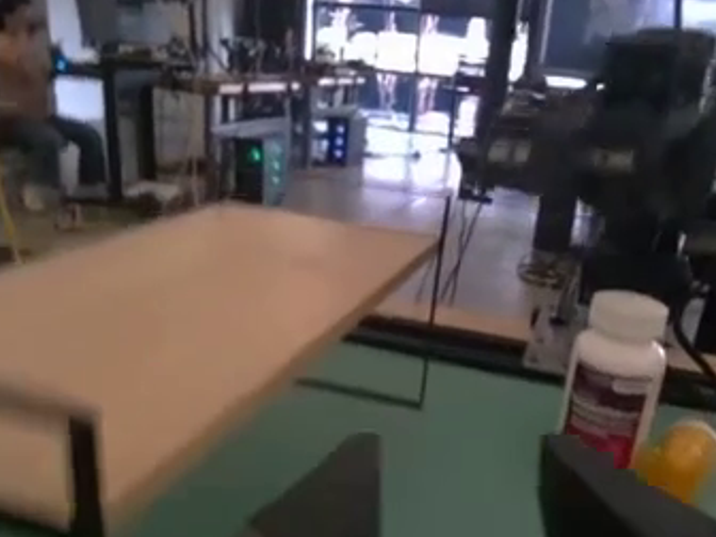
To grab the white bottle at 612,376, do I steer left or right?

Right

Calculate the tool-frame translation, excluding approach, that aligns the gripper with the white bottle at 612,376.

135 millimetres right and 123 millimetres down

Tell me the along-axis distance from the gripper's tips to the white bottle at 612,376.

About 339 millimetres

